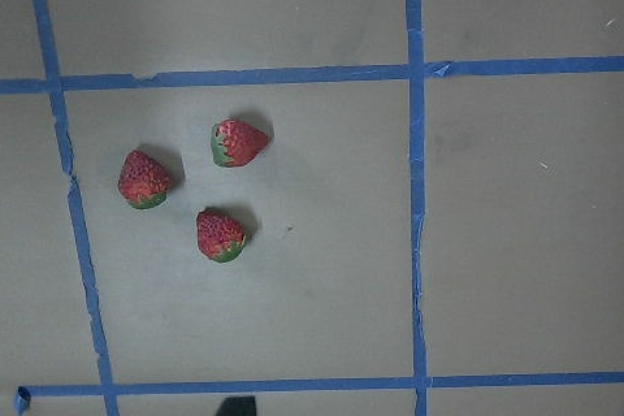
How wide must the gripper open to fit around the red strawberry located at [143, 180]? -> approx. 3.1 cm
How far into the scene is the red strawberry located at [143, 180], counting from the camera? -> approx. 39.4 cm
